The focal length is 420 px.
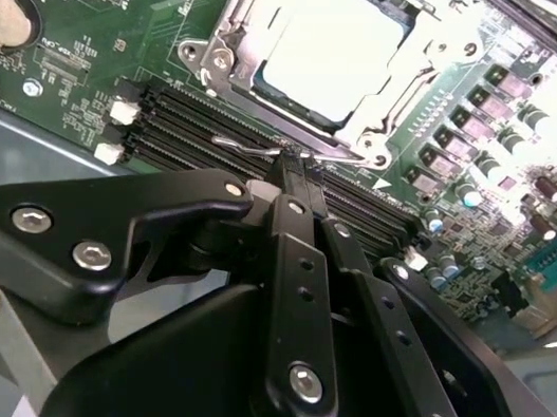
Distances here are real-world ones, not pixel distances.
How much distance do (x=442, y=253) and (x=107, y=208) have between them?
7.24 inches

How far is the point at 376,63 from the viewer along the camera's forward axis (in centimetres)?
16.0

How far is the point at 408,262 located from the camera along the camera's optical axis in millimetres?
200

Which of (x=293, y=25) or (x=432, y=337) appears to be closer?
(x=432, y=337)

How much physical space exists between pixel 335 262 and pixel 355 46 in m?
0.090

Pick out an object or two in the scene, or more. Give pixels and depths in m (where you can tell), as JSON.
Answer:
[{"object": "locking lever", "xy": [274, 151]}, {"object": "closed cpu cover", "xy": [241, 14], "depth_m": 0.152}]

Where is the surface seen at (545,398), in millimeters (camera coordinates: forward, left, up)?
(177, -110, -79)

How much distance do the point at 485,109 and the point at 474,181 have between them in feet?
0.124

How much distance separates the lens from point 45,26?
0.158 meters

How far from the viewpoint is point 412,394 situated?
0.229ft

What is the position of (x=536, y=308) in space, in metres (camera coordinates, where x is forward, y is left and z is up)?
(0.208, -0.126, -0.049)

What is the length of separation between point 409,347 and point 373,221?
0.418 feet

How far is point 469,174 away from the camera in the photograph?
19.5cm

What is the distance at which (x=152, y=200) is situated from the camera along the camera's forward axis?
9.2 cm

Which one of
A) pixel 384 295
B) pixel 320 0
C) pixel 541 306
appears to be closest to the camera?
pixel 384 295

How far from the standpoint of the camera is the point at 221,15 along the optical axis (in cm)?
15.4

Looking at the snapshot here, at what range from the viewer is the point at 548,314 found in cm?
21.0

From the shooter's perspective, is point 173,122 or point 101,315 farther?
point 173,122
